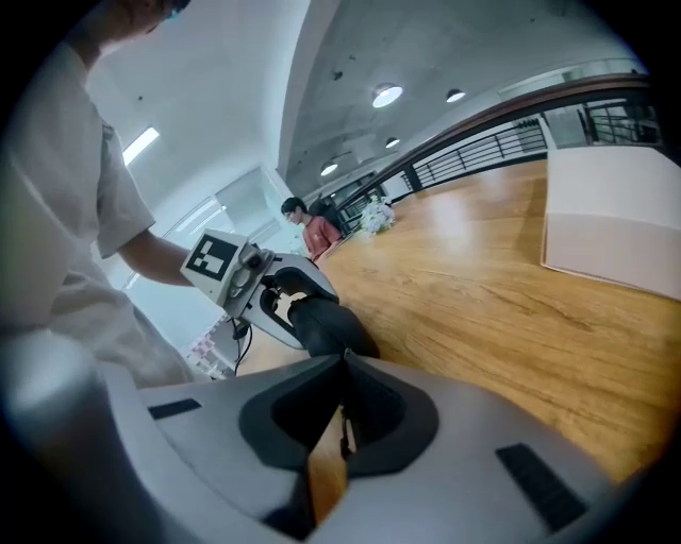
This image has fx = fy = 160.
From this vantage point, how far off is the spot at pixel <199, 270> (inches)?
6.0

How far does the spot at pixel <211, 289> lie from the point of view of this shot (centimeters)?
15.4

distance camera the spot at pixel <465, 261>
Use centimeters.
17.7

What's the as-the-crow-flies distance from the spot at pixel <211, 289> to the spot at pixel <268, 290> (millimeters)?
72

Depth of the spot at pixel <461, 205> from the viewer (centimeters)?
31.5

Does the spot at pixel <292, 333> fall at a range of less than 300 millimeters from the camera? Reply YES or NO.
YES

